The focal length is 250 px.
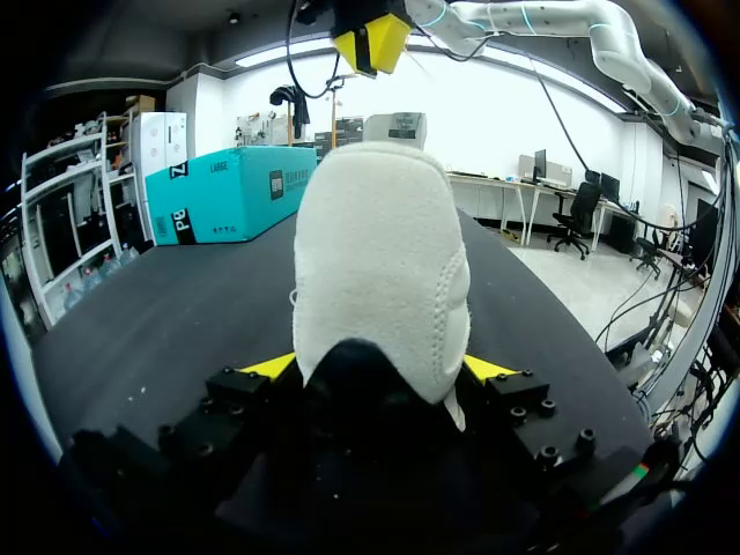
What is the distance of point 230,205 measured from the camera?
0.332 meters

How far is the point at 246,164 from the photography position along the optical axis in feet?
1.055

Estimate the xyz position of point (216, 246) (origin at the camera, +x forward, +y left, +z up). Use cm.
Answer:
(34.9, 26.9, 4.2)

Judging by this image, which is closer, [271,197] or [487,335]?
[487,335]

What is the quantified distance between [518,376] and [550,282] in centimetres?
220.0

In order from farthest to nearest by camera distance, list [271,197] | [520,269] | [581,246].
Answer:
1. [581,246]
2. [271,197]
3. [520,269]

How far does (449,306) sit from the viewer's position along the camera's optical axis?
0.237ft

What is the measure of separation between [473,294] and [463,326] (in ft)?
0.495

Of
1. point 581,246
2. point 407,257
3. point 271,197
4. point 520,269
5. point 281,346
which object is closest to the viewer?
point 407,257

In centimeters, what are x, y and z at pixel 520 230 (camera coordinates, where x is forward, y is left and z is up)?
(302.2, -208.1, 58.8)

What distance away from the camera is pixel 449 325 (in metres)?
0.073

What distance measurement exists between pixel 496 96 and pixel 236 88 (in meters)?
3.851

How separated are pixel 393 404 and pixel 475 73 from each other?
3.664 meters

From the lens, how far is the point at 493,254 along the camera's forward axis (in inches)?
12.26

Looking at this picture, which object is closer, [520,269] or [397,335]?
[397,335]

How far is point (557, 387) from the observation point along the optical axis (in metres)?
0.111

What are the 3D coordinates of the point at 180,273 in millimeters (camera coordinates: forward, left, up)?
(258, 270, -3)

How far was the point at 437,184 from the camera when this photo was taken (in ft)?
0.235

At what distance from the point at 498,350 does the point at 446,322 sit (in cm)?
10.9

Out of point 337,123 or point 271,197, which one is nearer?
point 271,197

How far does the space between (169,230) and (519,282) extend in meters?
0.596

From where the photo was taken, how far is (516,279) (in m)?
0.247

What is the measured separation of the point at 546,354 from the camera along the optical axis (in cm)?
14.0
